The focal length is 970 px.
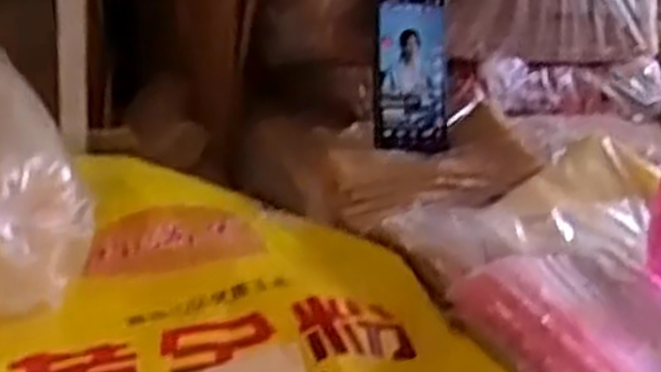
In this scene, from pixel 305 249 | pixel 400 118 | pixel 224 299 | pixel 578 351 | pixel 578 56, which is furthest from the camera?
pixel 578 56

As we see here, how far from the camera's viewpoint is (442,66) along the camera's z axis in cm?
95.3

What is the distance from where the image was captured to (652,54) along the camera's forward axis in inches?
43.80

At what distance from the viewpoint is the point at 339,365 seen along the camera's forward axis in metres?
0.660

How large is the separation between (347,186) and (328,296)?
0.176m

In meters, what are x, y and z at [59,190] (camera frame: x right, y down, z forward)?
(-0.188, 0.003, 0.686)

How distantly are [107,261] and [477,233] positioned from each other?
28.8 centimetres

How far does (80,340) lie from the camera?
67.8 centimetres

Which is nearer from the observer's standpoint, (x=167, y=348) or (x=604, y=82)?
(x=167, y=348)

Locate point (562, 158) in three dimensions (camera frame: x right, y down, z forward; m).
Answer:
(0.216, -0.026, 0.894)

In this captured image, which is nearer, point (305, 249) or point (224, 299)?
point (224, 299)

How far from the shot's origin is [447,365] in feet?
2.281

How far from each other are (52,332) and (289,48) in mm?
389

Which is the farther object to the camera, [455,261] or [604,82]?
[604,82]

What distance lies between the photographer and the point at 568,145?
914 millimetres

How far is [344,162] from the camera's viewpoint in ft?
2.960

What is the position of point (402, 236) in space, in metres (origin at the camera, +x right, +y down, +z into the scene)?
(0.059, 0.041, 0.798)

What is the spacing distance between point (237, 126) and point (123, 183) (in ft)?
0.565

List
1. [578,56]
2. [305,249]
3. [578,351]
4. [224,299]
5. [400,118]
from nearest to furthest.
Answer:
[578,351]
[224,299]
[305,249]
[400,118]
[578,56]

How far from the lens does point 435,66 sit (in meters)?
0.949

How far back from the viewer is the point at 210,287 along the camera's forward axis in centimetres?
73.6

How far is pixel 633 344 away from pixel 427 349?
149mm

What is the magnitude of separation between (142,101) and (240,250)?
0.307m
